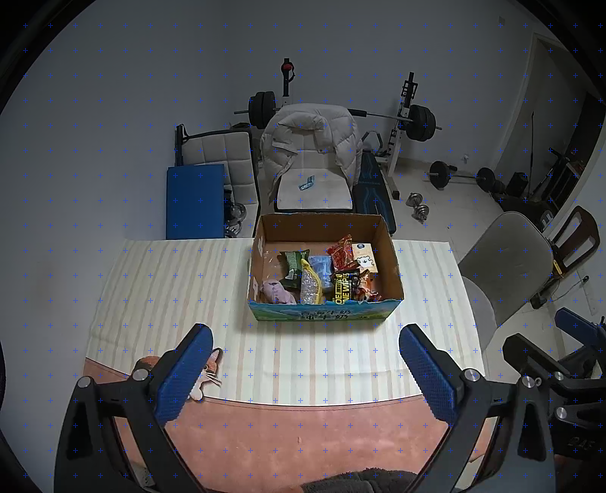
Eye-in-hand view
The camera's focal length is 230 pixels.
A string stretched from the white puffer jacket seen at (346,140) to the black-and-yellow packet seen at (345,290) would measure 1.07m.
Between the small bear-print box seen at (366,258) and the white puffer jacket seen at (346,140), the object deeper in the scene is the white puffer jacket.
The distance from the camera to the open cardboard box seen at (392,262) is 0.53m.
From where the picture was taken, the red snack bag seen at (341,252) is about 0.58m away.
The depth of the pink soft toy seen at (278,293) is 0.52m.
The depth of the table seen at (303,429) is 0.39m.
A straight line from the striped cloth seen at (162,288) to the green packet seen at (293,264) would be 0.38m long.
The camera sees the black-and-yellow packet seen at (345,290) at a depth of 0.53m.
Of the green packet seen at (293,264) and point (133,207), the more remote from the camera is point (133,207).
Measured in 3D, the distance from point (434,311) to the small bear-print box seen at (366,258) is 0.25m.
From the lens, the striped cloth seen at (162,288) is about 0.56m away.
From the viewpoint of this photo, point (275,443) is 0.37m away.
